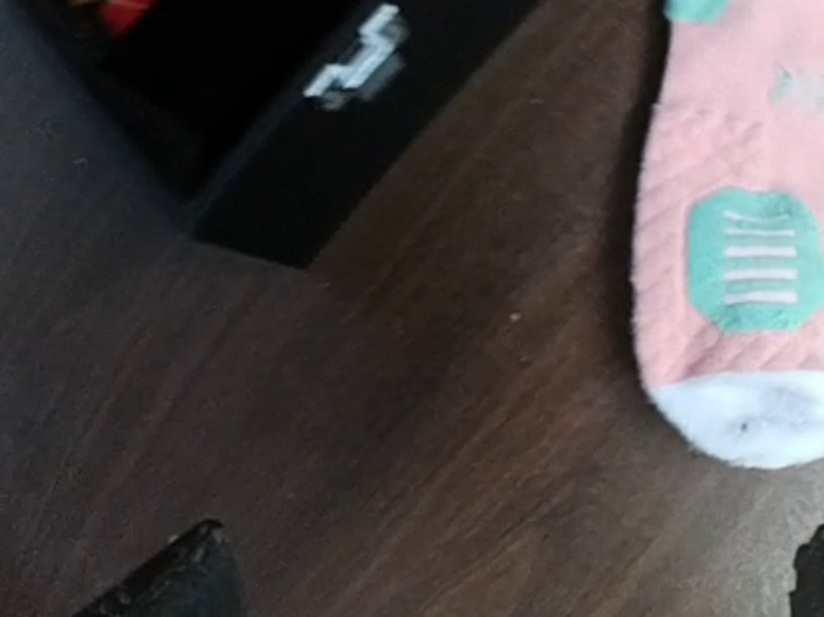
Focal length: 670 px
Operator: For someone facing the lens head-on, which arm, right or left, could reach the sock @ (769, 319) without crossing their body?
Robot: Left.
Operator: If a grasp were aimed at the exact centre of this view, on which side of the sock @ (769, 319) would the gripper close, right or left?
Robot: Left.
